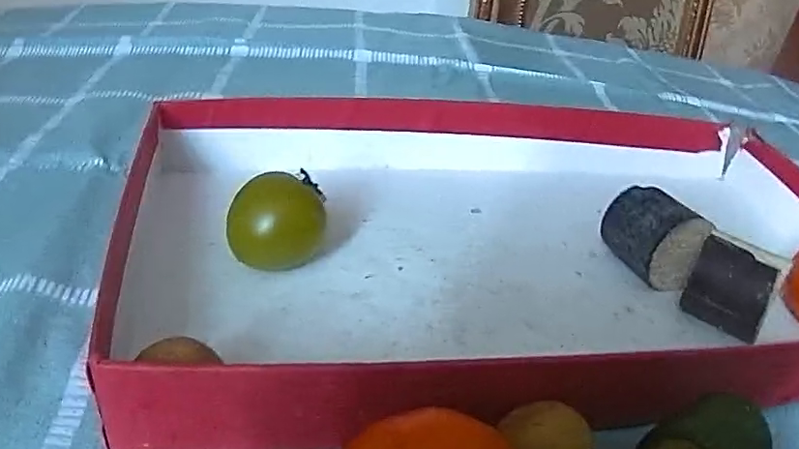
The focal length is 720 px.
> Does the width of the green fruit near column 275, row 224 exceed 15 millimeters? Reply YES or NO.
YES
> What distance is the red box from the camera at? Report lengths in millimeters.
255 millimeters
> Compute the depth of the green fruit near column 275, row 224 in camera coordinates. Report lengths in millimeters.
238 millimeters
